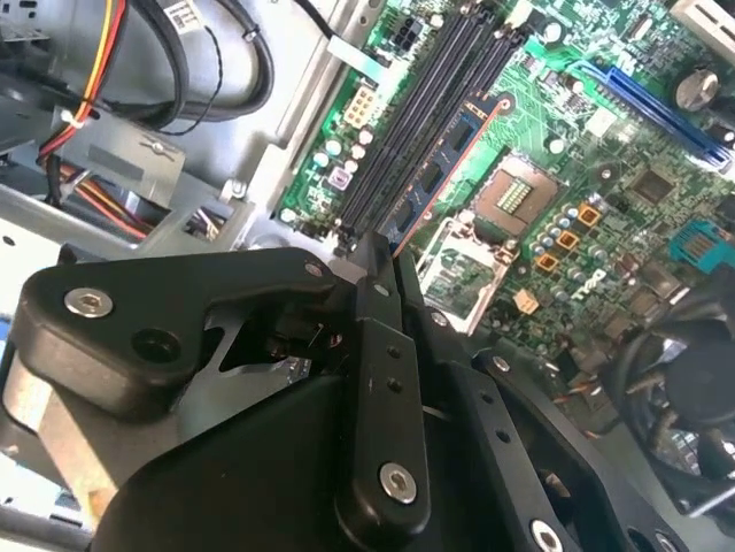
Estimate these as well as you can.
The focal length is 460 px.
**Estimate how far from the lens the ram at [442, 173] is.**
~5.9 inches

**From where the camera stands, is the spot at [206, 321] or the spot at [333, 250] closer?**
the spot at [206, 321]

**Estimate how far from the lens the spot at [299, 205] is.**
~10.8 inches

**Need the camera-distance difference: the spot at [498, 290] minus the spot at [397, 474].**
~9.4 inches

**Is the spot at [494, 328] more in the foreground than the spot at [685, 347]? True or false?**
false

